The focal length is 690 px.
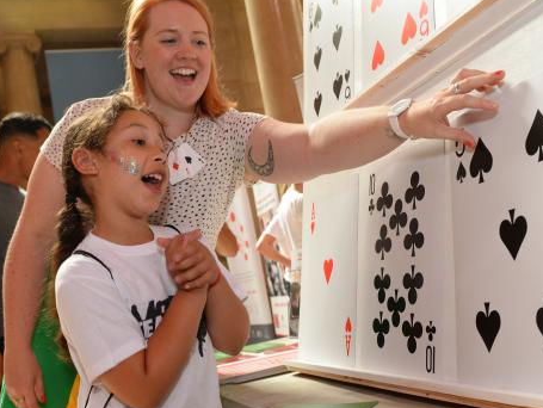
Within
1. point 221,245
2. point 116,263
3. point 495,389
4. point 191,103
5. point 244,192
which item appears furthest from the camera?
point 244,192

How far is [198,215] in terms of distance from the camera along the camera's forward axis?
1.76 metres

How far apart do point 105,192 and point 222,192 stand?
455 millimetres

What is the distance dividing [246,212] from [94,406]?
5161 millimetres

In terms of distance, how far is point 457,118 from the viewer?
1.27 meters

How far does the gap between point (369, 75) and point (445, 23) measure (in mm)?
502

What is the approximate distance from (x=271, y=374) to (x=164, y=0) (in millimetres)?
1072

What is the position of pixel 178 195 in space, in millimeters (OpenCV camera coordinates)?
(-235, -23, 1749)

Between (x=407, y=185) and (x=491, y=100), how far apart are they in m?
0.32

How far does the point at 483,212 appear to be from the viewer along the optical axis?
3.90 feet

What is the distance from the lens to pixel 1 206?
3.71 m

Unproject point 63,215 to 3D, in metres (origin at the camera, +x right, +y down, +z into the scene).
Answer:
(-0.46, 0.02, 1.53)

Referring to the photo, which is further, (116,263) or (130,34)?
(130,34)

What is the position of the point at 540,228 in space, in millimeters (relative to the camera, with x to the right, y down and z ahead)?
(418, 38, 1051)

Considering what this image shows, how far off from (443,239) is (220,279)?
1.53 ft

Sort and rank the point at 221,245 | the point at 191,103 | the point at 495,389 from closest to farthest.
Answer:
the point at 495,389 < the point at 191,103 < the point at 221,245

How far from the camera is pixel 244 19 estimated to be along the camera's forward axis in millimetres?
10642

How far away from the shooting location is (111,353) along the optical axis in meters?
1.24

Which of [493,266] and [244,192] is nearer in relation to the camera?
[493,266]

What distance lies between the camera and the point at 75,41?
14.1 meters

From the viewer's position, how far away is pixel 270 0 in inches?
245

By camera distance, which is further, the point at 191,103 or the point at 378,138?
the point at 191,103

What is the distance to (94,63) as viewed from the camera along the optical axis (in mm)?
9852
